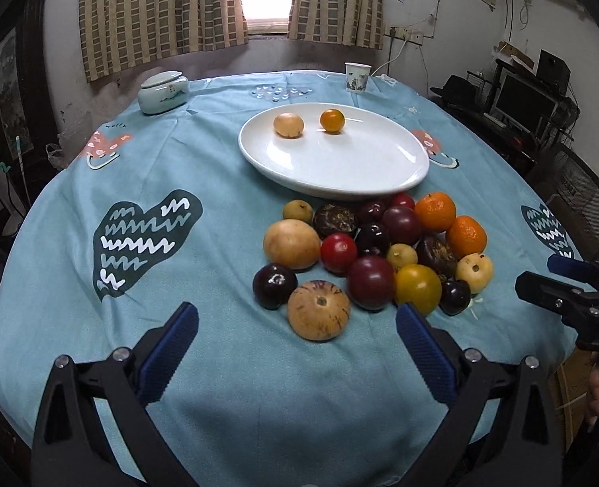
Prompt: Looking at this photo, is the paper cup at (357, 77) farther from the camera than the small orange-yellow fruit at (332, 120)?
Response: yes

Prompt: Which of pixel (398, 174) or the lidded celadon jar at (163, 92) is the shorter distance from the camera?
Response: pixel (398, 174)

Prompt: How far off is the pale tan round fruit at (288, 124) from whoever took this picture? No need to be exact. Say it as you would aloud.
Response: thirty-two centimetres

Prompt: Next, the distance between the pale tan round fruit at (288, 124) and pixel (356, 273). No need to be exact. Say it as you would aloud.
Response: twenty-five centimetres

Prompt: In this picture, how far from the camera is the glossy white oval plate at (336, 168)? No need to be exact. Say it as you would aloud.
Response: twenty-nine centimetres

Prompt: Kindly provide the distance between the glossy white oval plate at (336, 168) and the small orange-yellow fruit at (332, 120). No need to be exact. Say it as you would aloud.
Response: eleven centimetres

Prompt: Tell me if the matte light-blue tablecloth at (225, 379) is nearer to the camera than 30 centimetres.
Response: yes

